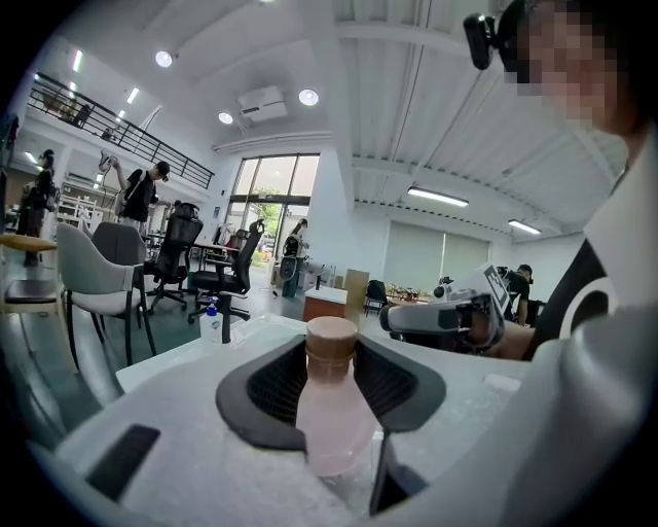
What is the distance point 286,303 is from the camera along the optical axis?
8.651ft

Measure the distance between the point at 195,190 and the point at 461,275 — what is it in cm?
943.1

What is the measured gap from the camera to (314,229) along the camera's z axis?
4491 mm

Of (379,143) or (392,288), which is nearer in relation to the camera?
(379,143)

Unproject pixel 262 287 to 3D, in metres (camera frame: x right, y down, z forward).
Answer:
(-1.487, 0.616, 3.283)

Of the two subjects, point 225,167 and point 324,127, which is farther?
point 225,167

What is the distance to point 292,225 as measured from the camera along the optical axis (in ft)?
16.174

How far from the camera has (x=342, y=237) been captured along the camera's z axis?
14.307 feet

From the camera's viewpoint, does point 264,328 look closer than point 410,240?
Yes

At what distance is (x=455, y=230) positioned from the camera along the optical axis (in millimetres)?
3794

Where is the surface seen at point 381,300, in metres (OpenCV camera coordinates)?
(1.281, 0.971, 3.598)

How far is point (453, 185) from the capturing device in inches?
82.54

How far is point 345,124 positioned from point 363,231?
118.94 inches

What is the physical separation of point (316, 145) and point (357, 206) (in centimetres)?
270.9

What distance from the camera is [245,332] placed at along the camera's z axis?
0.556 meters

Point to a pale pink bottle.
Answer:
(331, 418)

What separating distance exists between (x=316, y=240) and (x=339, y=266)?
3.329ft

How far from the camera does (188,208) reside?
120.5cm
